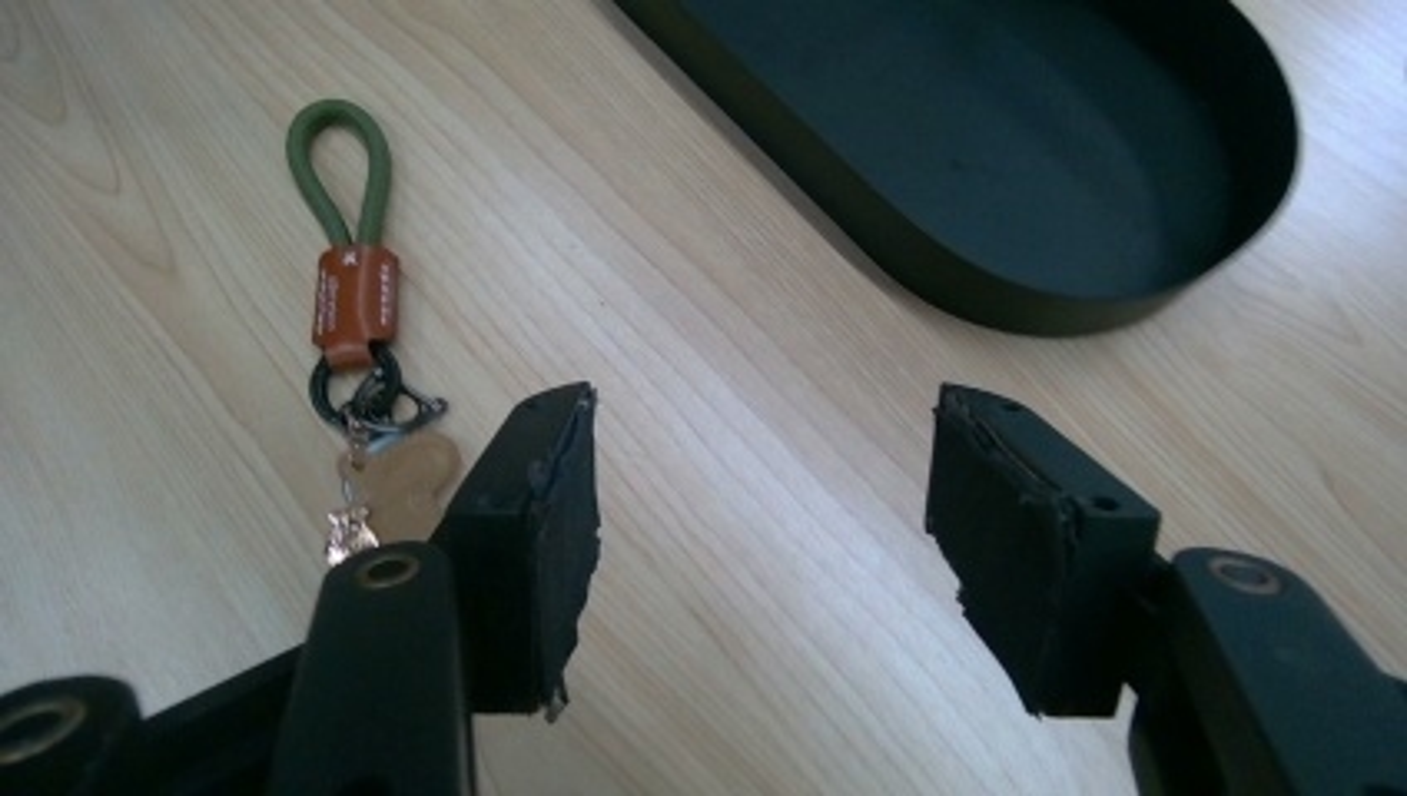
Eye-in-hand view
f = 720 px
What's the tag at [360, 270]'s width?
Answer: The breadth of the tag at [360, 270] is about 1.0 inches.
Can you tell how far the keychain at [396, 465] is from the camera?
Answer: The z-distance from the camera to the keychain at [396, 465] is 8.3 inches.
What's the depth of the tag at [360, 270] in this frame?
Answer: The distance from the camera to the tag at [360, 270] is 8.8 inches.
